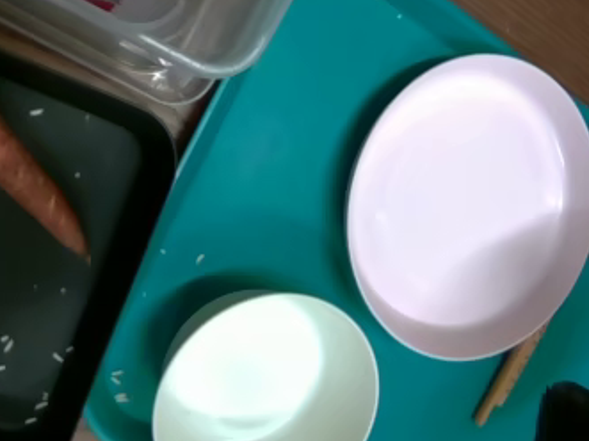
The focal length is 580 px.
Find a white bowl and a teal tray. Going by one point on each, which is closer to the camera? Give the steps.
White bowl: at (472, 191), depth ≈ 36.7 cm
Teal tray: at (251, 232), depth ≈ 32.4 cm
Compare the depths: 32.4 < 36.7
Answer: teal tray
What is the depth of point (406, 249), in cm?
35.6
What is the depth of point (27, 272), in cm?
28.7
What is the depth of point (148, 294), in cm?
30.9
